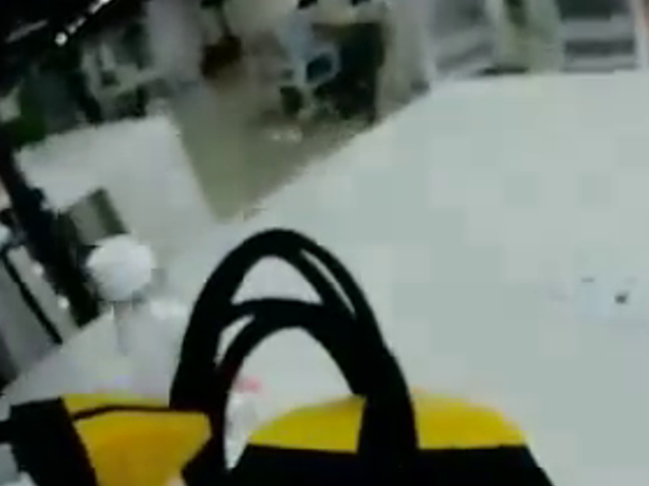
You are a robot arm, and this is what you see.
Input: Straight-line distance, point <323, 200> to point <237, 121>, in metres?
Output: 4.300 metres.
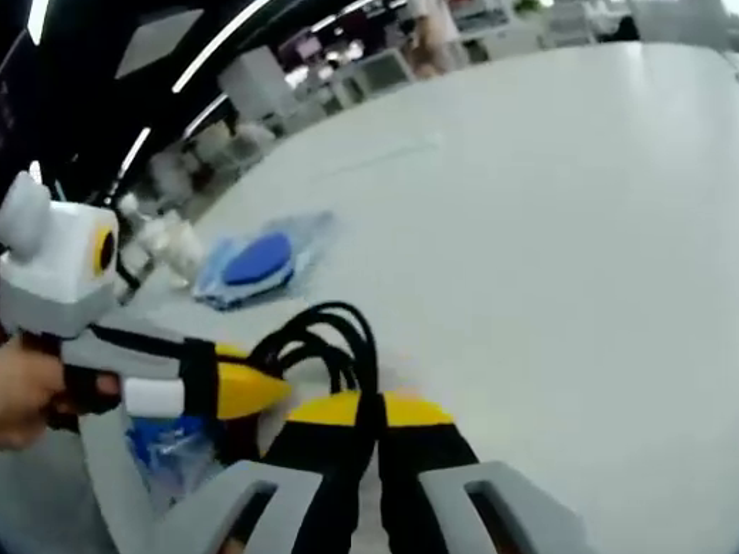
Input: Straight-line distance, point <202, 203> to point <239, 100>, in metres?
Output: 2.150 metres.
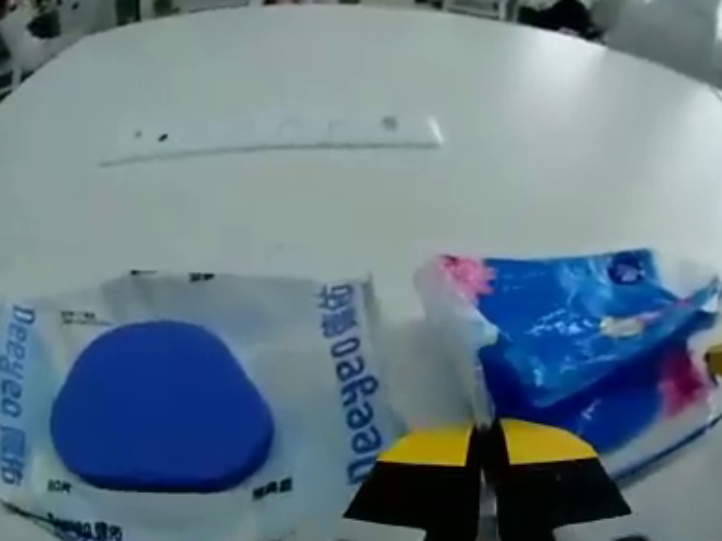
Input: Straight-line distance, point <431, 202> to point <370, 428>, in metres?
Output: 0.159 metres.
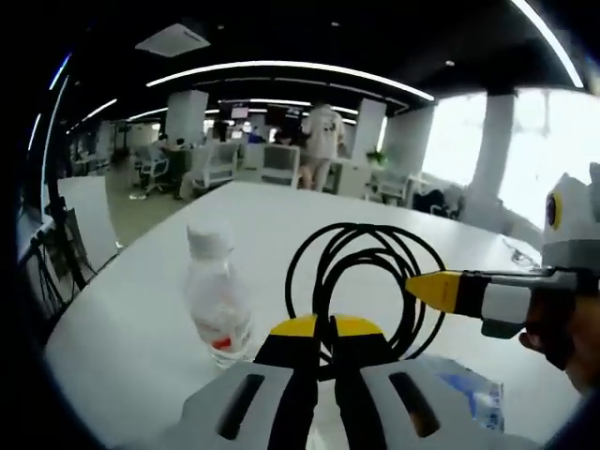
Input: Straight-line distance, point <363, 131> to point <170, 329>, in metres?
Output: 5.797 metres.
